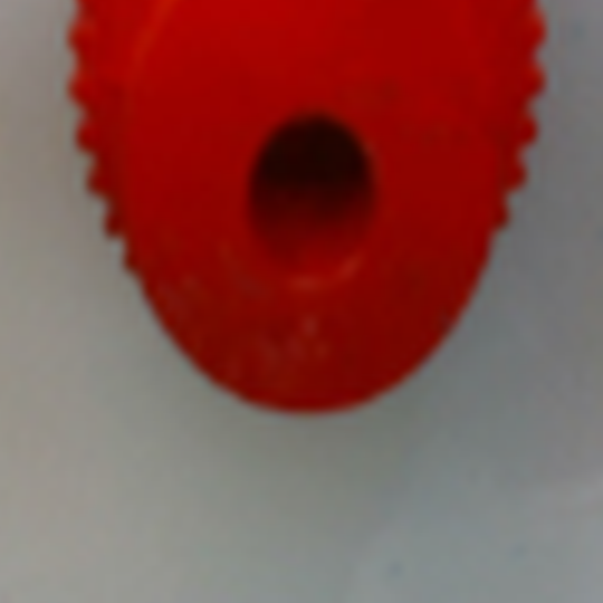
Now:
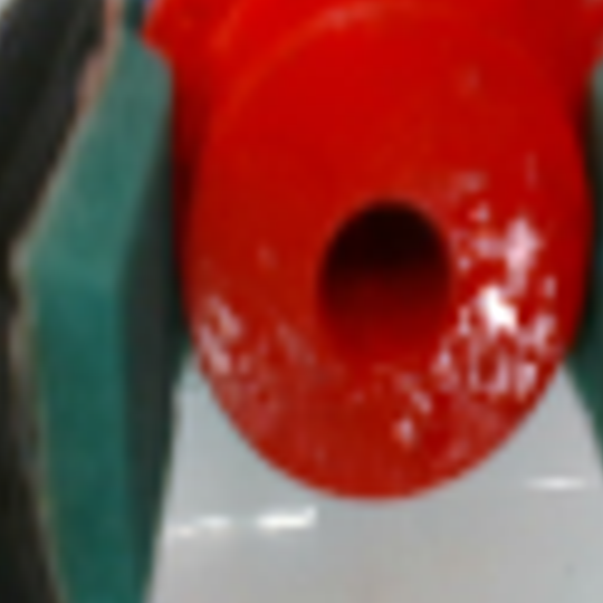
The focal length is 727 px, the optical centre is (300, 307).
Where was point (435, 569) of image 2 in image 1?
out of view
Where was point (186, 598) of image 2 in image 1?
out of view
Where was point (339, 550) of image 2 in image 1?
out of view
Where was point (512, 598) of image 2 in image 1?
out of view
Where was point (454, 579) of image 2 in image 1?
out of view
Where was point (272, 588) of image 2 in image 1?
out of view
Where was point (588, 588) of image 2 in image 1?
out of view
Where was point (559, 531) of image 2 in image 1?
out of view
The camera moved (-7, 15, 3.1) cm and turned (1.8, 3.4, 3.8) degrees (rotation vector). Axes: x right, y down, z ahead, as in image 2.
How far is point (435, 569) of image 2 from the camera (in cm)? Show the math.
In image 1: out of view, so can't triangulate
Depth by eye ~ 39.7 cm
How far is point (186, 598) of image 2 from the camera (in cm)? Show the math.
In image 1: out of view, so can't triangulate
Depth by eye ~ 40.3 cm
